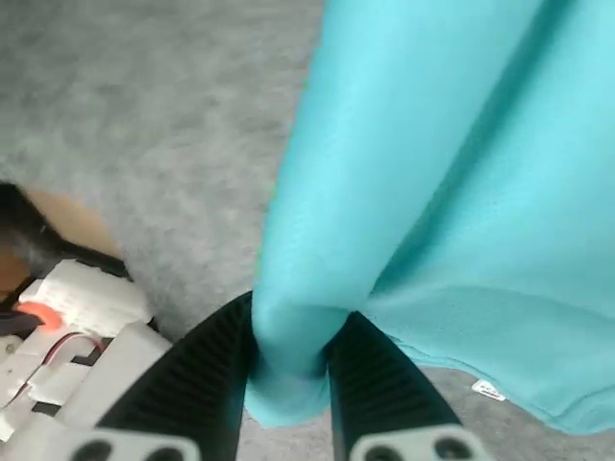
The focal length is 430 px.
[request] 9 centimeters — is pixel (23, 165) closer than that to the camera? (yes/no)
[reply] No.
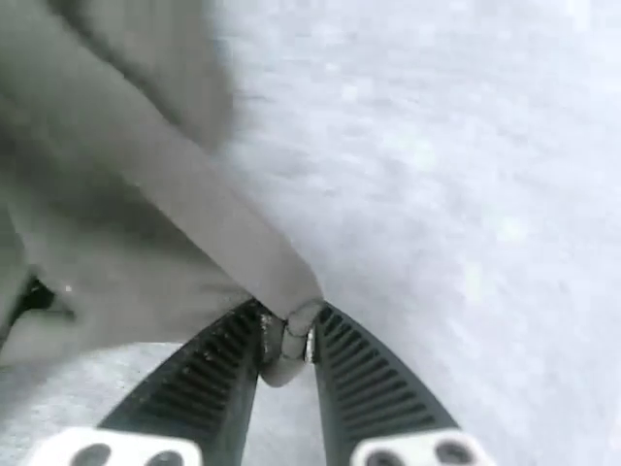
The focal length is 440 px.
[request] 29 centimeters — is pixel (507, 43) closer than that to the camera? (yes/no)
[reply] Yes.
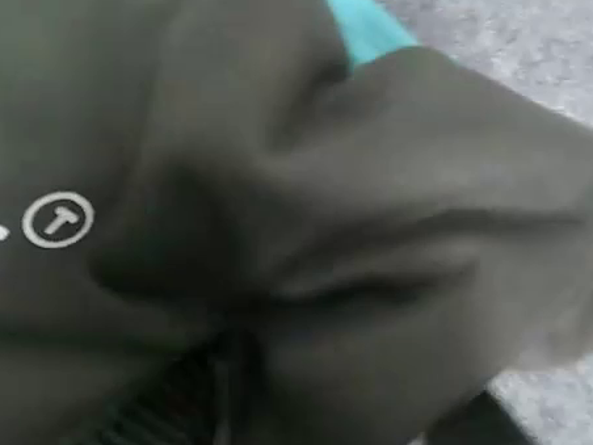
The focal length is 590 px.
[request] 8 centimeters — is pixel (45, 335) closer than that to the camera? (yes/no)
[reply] No.
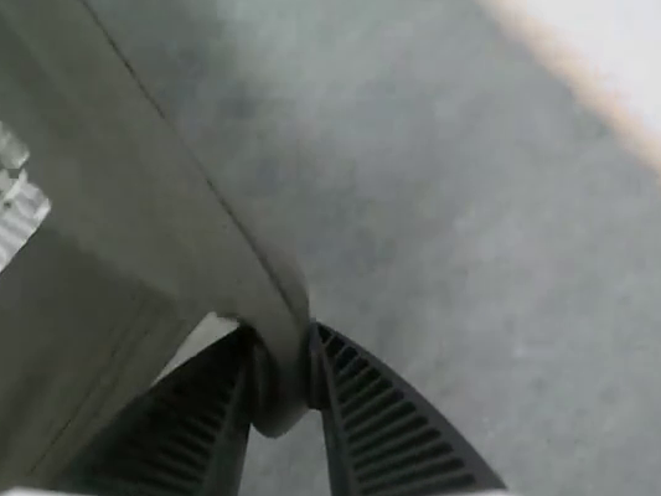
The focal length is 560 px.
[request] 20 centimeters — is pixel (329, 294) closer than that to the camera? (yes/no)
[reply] No.
